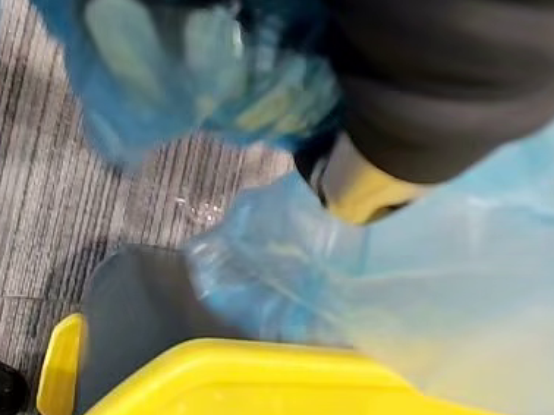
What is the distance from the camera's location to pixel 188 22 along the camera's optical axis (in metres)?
0.090

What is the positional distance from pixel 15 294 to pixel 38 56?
0.945 feet

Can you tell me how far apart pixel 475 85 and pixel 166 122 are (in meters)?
0.078

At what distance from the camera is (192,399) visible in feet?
0.570

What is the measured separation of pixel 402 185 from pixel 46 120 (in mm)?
543

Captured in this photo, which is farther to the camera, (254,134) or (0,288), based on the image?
(0,288)

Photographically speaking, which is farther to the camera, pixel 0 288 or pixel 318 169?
pixel 0 288

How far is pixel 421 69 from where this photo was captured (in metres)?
0.061

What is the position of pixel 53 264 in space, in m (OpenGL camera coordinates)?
(-0.277, -0.070, -0.555)

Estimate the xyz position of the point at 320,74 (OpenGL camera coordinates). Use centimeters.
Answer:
(0.9, 2.8, -9.2)

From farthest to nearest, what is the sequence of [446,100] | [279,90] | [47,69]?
[47,69] > [279,90] > [446,100]

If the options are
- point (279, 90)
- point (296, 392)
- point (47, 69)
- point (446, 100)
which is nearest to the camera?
point (446, 100)

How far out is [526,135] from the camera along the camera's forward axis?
0.245 ft

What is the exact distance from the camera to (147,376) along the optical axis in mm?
172

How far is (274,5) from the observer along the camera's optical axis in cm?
8.3

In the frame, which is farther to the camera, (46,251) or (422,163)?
(46,251)

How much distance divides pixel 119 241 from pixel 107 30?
51.5 centimetres

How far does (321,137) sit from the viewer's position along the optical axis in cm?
10.5

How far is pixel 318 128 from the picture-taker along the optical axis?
0.338 ft

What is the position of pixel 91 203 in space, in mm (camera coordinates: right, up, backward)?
(-234, 7, -559)

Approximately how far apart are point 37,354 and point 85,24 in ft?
1.893

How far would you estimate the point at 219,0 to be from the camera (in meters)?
0.085

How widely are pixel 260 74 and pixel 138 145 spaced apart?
48 millimetres
